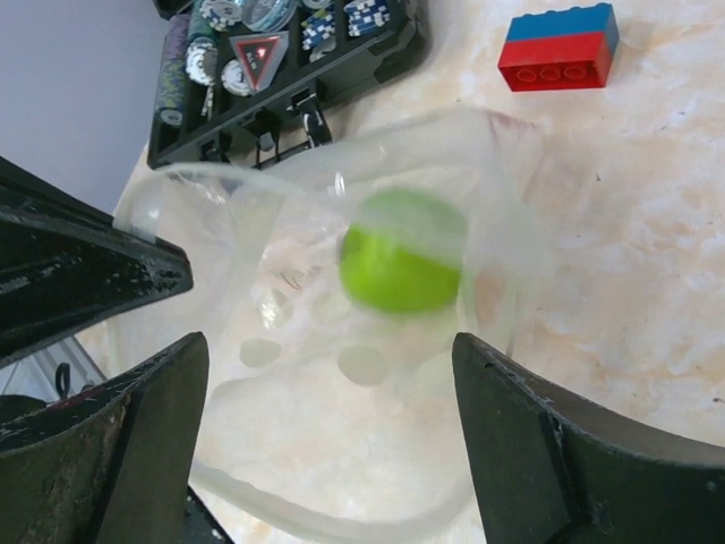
The distance from the gripper fingertips to the fruit is what?
1. 2.9 in
2. 5.9 in
3. 12.4 in
2. 5.9 in
